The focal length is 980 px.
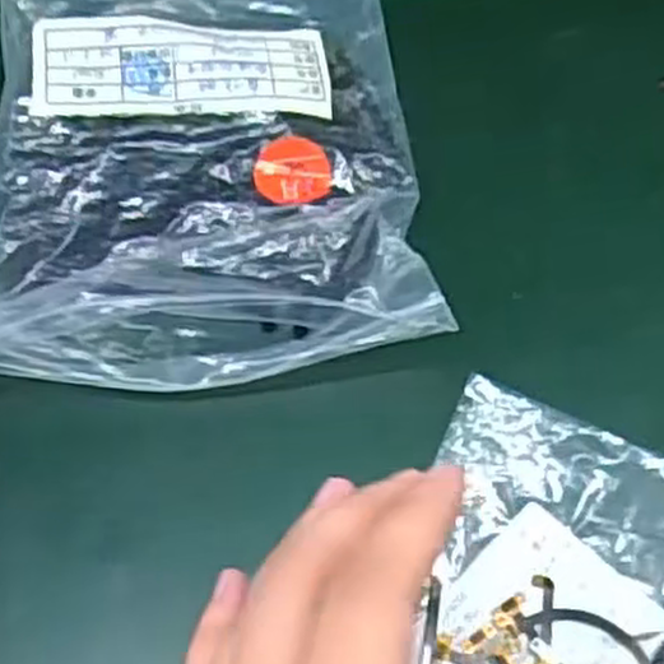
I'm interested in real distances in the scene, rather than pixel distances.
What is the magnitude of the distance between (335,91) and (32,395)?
0.473ft

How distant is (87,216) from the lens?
0.315 meters

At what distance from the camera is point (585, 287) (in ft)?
1.077

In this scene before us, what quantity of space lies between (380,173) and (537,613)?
5.87 inches

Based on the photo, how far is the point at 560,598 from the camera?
269 mm

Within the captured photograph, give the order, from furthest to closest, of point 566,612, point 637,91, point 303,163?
point 637,91 > point 303,163 > point 566,612

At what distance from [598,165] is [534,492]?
126 millimetres

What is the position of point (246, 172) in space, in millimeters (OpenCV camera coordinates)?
(-28, -52, 323)

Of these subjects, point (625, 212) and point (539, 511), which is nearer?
point (539, 511)

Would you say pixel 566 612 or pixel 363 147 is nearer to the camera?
pixel 566 612

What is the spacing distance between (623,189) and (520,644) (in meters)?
0.163

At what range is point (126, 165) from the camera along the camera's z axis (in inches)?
12.59

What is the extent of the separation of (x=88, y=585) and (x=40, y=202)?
0.401 feet

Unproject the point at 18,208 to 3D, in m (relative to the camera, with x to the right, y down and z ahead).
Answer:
(-0.099, -0.039, 0.309)

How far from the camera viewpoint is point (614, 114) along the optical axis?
359mm

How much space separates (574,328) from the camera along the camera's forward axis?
322 millimetres

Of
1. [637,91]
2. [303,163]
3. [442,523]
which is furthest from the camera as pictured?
[637,91]

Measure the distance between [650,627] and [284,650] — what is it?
0.393 ft

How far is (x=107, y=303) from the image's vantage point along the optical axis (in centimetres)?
27.3

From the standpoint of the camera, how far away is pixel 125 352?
30.2 cm

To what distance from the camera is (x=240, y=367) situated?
11.54 inches

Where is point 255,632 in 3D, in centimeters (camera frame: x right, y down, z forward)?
(-1.6, 6.2, 20.0)

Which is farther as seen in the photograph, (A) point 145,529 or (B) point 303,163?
(B) point 303,163
